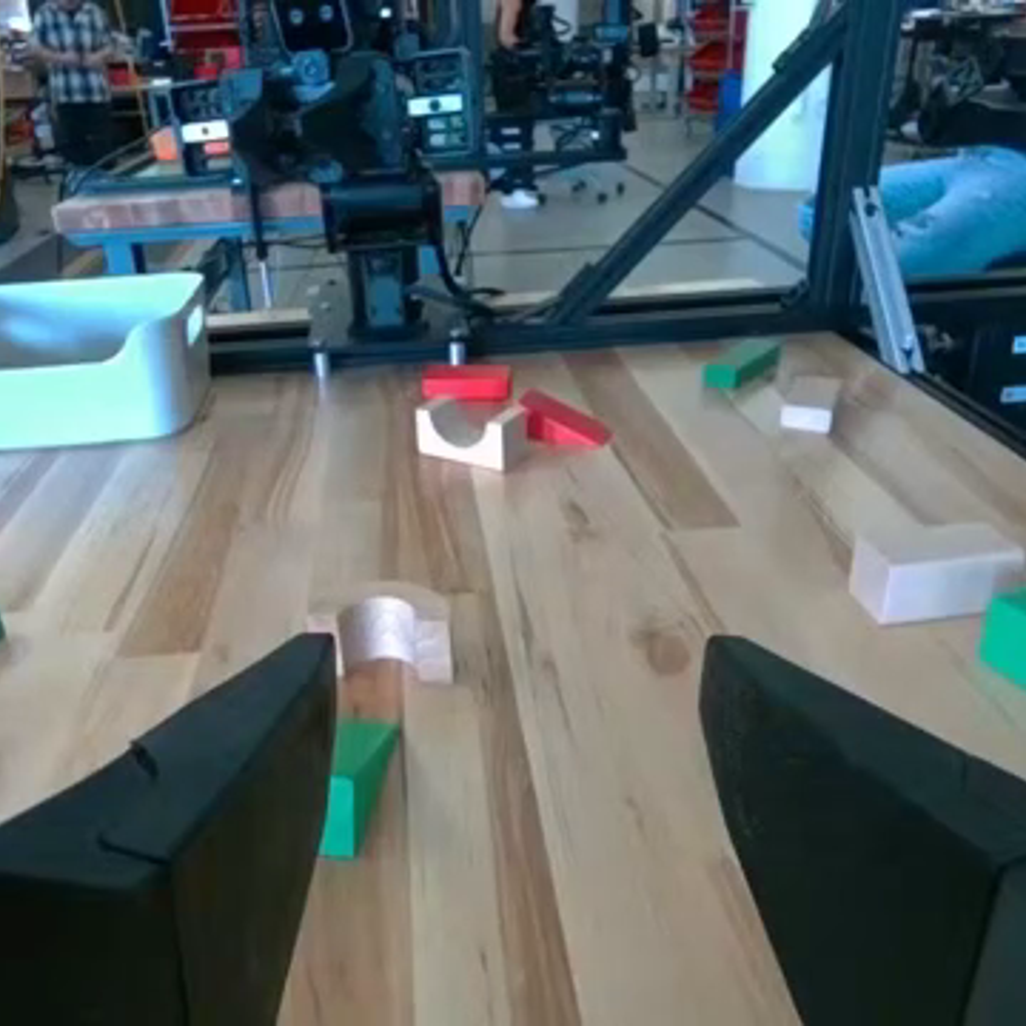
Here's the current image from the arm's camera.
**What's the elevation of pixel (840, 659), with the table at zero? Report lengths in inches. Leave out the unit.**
0.0

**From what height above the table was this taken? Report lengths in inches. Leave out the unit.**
9.5

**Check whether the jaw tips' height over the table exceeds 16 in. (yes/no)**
No.

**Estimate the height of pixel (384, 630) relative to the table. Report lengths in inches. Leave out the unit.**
0.6

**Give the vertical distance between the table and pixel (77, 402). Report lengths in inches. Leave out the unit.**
1.1

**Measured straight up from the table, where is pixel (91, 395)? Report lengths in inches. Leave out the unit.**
1.3

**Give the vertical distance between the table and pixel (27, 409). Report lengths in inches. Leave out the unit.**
1.0

